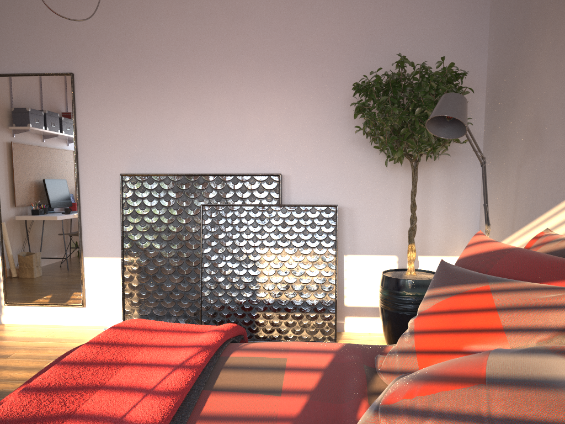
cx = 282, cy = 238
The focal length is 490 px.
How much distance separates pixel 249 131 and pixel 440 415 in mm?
3069

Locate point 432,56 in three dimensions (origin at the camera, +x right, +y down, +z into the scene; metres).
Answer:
(1.10, -1.33, 3.57)

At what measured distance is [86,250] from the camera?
396 centimetres

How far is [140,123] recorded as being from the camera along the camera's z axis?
3799 millimetres

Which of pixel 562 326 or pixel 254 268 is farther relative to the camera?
pixel 254 268

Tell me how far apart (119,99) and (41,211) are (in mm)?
1102

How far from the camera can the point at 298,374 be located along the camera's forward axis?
1662mm

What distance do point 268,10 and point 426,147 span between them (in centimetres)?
161

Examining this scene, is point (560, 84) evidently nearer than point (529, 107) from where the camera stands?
Yes

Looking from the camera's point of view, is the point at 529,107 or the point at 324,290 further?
the point at 324,290

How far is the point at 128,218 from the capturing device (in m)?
3.79

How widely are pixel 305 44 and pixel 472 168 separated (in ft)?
5.05

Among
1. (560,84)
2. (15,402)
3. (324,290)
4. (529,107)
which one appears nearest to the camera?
(15,402)

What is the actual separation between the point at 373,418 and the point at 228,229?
8.93ft

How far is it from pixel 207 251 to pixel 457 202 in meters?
1.91

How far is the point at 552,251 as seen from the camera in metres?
1.88

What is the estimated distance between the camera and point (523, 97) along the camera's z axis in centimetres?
290

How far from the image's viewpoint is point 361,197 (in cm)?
373

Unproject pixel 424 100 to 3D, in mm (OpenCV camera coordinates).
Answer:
(907, -881, 3118)

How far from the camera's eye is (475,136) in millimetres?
3614

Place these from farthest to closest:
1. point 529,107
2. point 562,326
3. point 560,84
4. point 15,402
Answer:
point 529,107, point 560,84, point 562,326, point 15,402

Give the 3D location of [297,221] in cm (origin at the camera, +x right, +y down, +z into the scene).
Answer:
(11, -13, 362)

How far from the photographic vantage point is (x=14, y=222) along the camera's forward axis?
396 centimetres
